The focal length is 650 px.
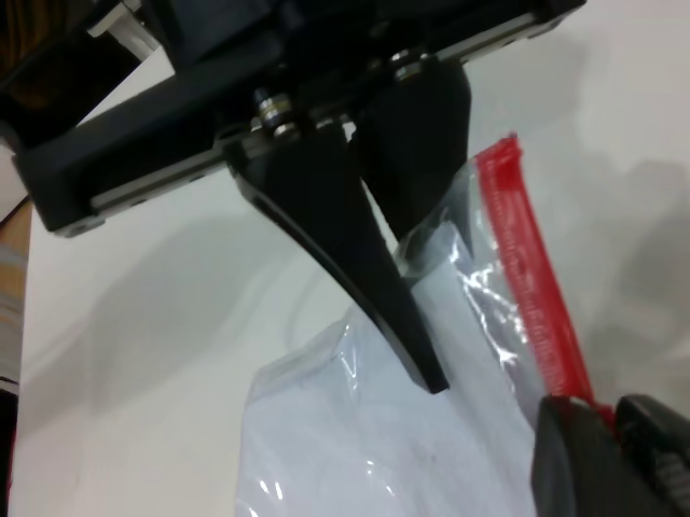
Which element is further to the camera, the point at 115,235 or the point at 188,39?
the point at 115,235

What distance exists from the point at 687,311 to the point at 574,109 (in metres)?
0.110

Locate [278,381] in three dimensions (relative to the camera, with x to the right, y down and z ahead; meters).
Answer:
(-0.029, 0.056, 0.314)

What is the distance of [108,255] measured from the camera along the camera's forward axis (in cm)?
48.8

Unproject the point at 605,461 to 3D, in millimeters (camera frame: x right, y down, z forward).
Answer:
(40, 30, 100)

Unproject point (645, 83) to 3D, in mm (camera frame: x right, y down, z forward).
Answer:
(127, -75, 275)

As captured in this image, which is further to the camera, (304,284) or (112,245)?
(112,245)

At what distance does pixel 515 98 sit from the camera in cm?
31.5

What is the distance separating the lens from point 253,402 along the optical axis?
1.046 ft

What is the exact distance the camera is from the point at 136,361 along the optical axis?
40.0 cm

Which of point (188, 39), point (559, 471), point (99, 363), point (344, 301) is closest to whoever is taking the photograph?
point (559, 471)

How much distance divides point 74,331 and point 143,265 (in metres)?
0.071

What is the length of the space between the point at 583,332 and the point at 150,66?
51.1 cm

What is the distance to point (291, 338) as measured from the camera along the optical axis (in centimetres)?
32.8

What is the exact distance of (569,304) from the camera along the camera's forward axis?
24.7cm

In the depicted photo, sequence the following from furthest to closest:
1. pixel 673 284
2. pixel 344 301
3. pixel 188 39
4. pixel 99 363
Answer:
pixel 99 363 > pixel 344 301 > pixel 673 284 > pixel 188 39

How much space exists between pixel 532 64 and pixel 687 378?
0.173 metres

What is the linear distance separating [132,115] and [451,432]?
16.0cm

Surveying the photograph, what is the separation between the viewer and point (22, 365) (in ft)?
1.593

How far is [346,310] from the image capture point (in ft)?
1.022

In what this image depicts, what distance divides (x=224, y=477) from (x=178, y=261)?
0.535ft

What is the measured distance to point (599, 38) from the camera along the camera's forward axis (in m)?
0.302

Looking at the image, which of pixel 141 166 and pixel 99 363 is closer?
pixel 141 166
